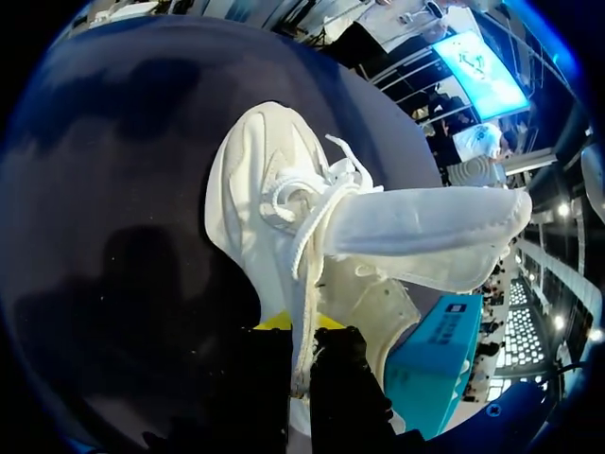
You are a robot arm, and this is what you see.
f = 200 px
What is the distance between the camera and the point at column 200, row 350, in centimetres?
That's 13.2 centimetres.
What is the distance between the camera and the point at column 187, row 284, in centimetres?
That's 13.9 centimetres.
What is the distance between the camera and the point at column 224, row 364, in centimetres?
That's 14.0 centimetres.
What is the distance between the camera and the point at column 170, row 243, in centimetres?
That's 13.5 centimetres.
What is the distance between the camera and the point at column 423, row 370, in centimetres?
That's 21.0 centimetres.
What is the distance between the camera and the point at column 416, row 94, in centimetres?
That's 214.3 centimetres.
